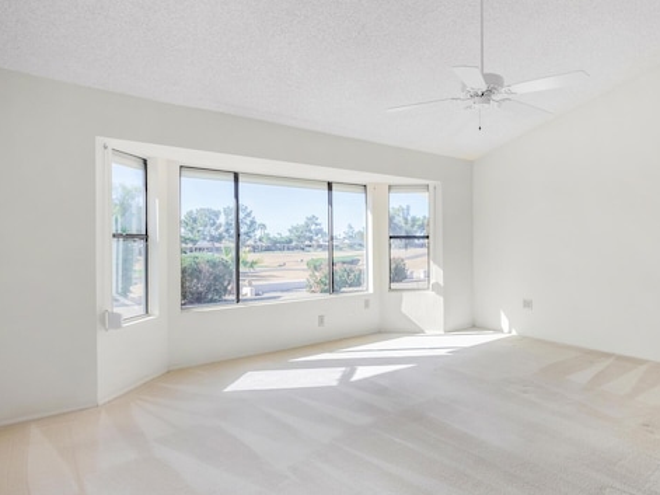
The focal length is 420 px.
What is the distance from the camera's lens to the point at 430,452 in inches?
103

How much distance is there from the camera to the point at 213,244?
505 cm

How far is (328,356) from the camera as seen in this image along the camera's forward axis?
194 inches

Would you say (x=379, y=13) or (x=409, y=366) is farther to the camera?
(x=409, y=366)

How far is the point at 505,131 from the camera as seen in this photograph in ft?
17.6

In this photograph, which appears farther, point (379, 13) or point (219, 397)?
point (219, 397)

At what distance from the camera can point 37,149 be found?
3437 millimetres

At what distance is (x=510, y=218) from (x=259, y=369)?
3.90 meters

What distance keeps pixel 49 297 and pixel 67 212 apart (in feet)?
2.19

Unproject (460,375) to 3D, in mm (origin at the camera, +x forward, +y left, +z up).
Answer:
(4076, -1309, -1275)

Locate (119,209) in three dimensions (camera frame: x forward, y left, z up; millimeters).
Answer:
(4151, 1927, 352)

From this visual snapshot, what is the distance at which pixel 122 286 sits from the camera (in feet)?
13.6

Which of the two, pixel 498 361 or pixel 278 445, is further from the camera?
pixel 498 361

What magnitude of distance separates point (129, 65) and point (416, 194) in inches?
158

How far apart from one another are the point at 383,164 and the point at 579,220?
2566 millimetres

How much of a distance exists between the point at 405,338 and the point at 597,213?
2.90 meters

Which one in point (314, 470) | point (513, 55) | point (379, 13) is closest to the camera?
point (314, 470)

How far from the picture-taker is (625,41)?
361 cm

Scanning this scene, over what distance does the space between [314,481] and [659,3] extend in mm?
4361

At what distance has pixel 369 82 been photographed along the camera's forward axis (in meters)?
3.92

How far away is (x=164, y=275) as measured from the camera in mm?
4594

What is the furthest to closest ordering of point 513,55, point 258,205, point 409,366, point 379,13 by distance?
point 258,205
point 409,366
point 513,55
point 379,13

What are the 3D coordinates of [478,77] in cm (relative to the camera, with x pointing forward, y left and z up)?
(251, -93, 105)
